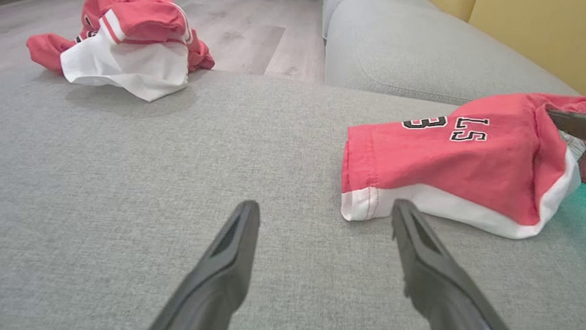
The spot at pixel <245, 226> and the spot at pixel <459, 174>: which is further from the camera? Answer in a sentence. -> The more distant is the spot at pixel <459, 174>.
Which is nearer to us in this shot, the shorts at <467, 154> or the spot at pixel <344, 134>? Tell me briefly. -> the shorts at <467, 154>
How far away from the viewer does the spot at pixel <417, 161> sit, in mm? Tell me briefly. -> Looks like 209 mm.
